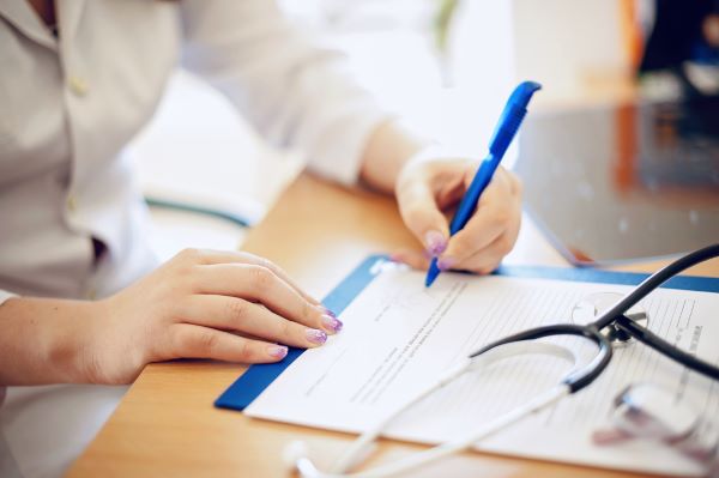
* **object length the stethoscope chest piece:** 0.043m
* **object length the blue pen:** 0.137m
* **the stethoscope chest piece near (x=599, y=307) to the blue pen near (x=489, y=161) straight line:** 0.112m
